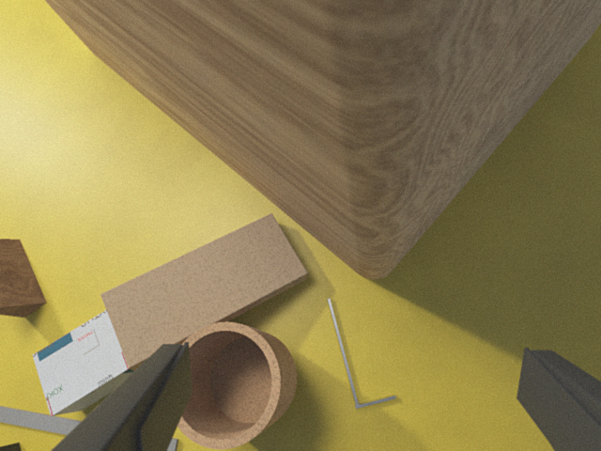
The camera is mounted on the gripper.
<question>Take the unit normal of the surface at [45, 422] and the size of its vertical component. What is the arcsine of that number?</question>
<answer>90°</answer>
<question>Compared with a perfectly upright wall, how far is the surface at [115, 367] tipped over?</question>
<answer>90°</answer>
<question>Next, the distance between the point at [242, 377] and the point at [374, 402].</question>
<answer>9.0 centimeters</answer>
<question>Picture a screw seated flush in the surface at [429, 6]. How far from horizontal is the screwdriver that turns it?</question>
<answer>0°</answer>
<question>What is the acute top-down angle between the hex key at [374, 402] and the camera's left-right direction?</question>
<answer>76°</answer>
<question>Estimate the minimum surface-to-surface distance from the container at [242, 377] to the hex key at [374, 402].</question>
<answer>3.3 centimeters</answer>
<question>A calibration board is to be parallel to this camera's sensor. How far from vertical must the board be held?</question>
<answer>70°</answer>
